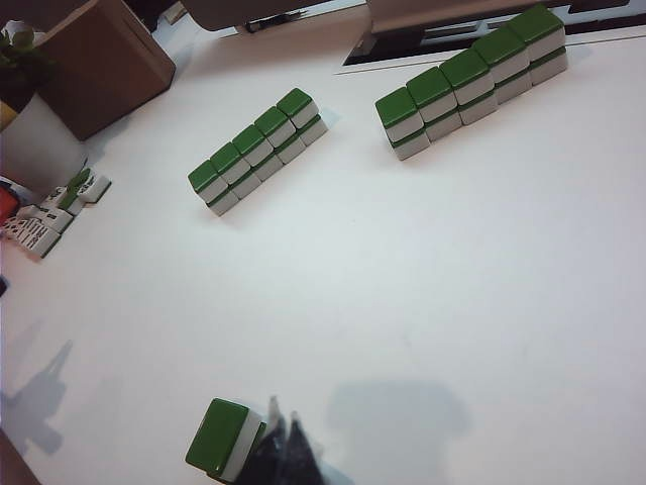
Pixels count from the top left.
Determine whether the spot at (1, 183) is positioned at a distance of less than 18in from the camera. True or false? False
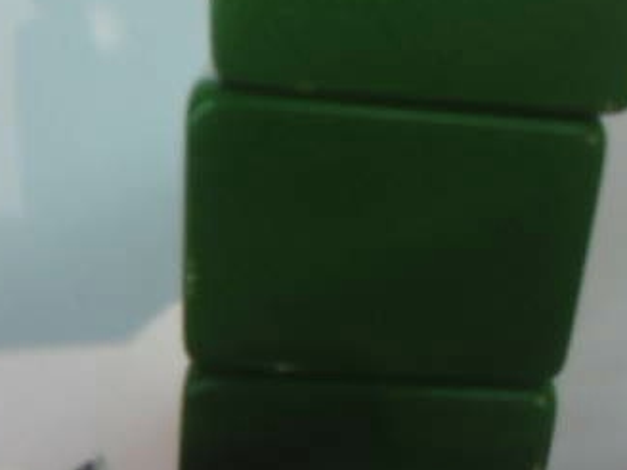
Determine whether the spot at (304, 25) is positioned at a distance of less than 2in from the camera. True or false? False
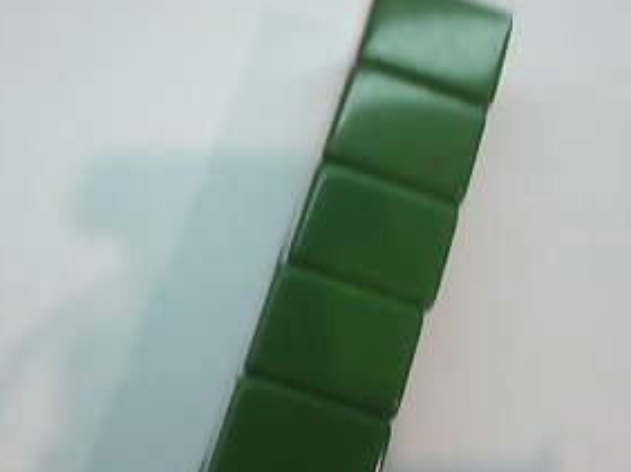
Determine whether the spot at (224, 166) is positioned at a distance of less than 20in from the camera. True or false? True
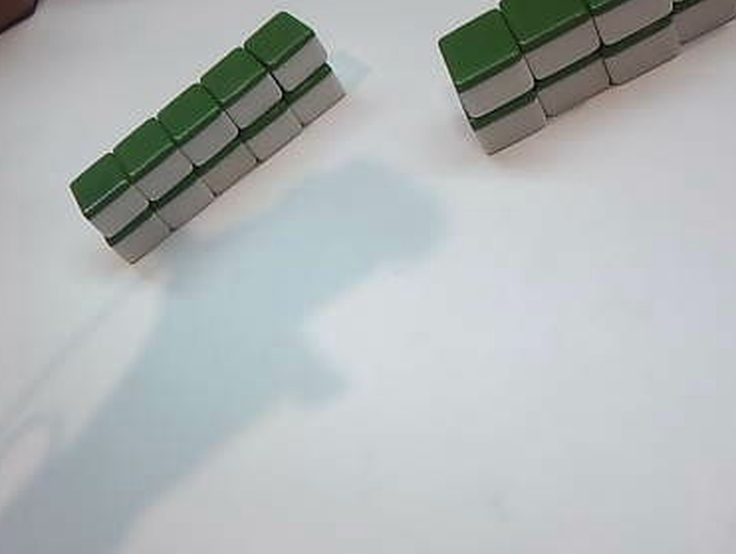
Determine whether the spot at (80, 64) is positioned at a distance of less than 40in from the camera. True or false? True
